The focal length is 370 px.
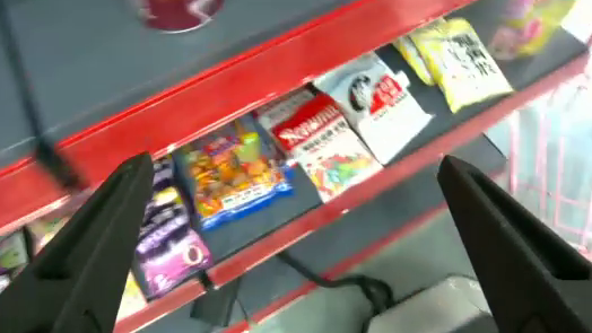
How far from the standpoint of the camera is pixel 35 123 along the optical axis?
22.1 cm

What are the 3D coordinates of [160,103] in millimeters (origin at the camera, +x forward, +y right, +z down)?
(232, -87, -40)

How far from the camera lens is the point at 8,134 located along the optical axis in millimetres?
217

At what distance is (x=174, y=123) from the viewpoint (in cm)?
24.3

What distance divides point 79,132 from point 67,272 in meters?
0.171

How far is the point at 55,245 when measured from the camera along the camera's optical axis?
80 millimetres

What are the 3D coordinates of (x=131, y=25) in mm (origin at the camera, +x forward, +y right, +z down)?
(260, -118, -101)

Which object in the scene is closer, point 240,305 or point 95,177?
point 95,177

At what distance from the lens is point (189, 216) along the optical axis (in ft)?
2.012

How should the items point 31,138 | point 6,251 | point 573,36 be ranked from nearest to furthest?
point 31,138, point 6,251, point 573,36

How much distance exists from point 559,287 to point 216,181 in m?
0.572

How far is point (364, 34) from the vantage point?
28.0cm

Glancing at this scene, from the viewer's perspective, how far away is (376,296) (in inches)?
41.21

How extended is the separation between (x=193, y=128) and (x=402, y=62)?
61.8 centimetres

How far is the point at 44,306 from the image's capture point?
66mm

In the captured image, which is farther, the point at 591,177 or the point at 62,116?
the point at 591,177

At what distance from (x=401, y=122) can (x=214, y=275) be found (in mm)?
428

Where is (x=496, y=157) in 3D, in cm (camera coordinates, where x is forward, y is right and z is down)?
(110.4, 57.7, -2.5)

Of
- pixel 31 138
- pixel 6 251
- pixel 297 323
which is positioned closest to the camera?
pixel 31 138

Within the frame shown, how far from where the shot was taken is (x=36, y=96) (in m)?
0.232

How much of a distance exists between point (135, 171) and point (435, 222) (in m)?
1.153

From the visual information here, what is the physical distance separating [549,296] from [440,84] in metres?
0.719

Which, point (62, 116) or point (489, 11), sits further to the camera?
point (489, 11)
